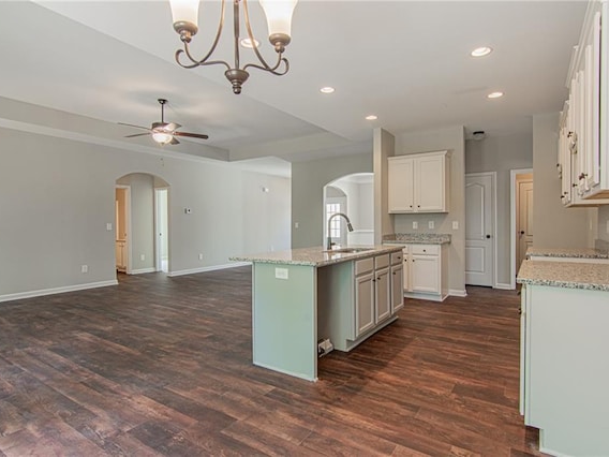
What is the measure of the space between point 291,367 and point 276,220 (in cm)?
817

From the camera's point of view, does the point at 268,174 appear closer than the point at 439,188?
No

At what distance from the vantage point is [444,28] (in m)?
2.53

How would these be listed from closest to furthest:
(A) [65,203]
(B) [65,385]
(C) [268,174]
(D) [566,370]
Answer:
(D) [566,370] < (B) [65,385] < (A) [65,203] < (C) [268,174]

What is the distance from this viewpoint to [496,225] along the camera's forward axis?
6023 millimetres

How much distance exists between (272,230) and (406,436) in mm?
8940

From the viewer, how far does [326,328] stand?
3304mm

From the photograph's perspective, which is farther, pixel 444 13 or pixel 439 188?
pixel 439 188

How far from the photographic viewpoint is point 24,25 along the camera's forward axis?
9.56 ft

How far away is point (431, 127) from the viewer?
17.1ft

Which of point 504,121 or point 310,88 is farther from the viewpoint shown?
point 504,121

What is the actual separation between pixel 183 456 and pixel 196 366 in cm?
118

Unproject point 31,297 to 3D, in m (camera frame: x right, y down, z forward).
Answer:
(-4.32, 1.10, 5.68)

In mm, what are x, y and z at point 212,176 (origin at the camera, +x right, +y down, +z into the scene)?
(-2261, -1287, 8786)

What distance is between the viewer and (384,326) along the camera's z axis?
3.90 m

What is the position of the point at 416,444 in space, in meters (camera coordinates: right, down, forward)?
(0.60, 1.15, 1.87)

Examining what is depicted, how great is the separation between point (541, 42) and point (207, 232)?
7.49 m

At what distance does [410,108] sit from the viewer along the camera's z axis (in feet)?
14.4

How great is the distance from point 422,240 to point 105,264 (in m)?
5.75

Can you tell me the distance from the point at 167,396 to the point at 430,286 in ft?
12.7

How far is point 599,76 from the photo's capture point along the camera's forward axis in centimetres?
173

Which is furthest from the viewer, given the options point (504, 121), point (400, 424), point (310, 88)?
point (504, 121)

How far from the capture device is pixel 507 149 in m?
5.86
